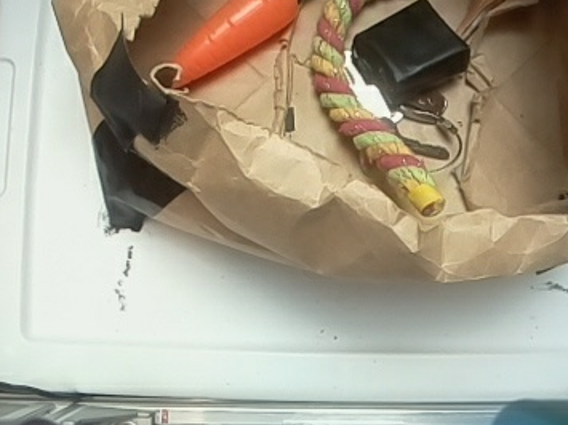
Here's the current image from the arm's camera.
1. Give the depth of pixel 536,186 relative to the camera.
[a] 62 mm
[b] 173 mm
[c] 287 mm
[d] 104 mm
[c] 287 mm
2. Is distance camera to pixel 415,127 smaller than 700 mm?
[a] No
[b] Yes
[b] Yes
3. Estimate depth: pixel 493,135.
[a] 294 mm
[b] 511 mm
[a] 294 mm
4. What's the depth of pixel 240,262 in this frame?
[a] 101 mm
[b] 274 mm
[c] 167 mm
[b] 274 mm
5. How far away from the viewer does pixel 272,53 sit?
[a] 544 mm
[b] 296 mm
[b] 296 mm
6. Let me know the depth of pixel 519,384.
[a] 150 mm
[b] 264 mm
[b] 264 mm
